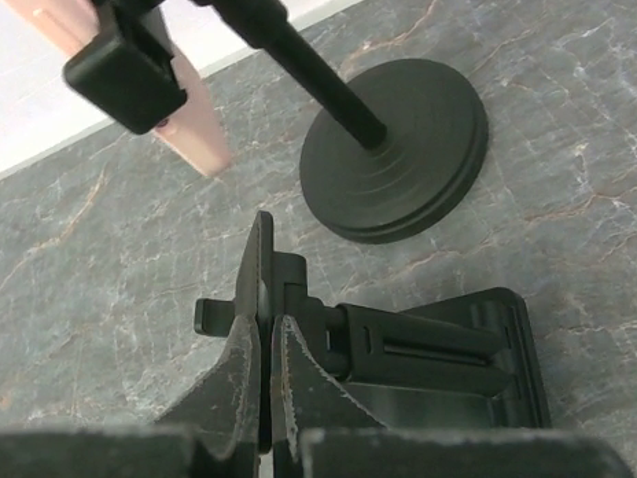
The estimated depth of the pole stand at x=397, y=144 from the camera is 0.296 m.
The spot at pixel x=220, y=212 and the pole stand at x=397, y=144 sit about 0.145 m from each other.
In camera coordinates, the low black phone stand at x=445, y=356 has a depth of 0.185 m.
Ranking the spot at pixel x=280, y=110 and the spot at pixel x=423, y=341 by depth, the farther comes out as the spot at pixel x=280, y=110.
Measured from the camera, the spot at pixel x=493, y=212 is 0.271 m away.
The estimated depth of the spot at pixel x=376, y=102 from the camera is 0.314 m.
